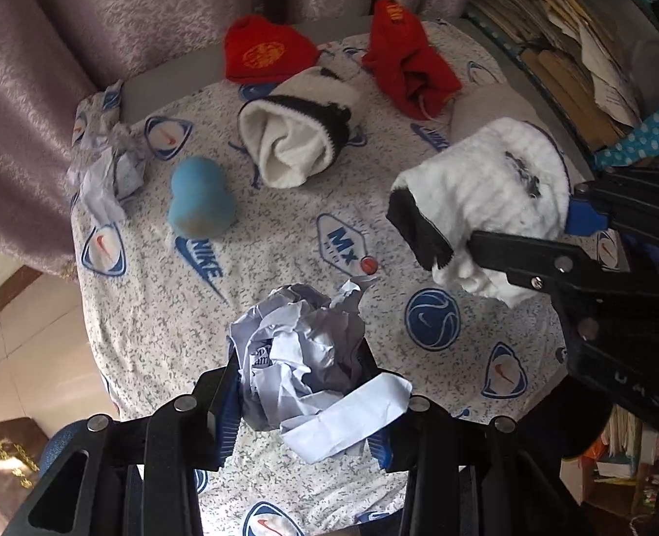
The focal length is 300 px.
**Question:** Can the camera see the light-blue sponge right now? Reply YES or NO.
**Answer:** YES

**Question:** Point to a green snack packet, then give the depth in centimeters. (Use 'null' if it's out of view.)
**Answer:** null

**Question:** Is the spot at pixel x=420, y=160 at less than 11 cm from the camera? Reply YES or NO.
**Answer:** NO

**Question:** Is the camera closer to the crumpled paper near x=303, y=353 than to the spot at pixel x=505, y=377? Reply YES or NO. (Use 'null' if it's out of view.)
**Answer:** YES

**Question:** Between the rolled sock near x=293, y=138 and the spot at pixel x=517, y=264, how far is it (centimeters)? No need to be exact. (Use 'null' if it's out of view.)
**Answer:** 13 cm

